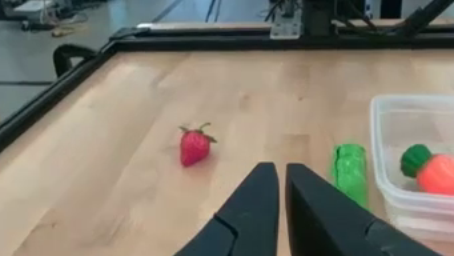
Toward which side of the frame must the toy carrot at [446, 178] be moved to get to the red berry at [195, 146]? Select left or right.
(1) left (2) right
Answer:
(1)
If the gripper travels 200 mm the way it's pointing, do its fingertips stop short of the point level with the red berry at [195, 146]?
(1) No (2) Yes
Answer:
(2)
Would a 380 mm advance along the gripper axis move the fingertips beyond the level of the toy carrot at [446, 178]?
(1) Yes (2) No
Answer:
(1)
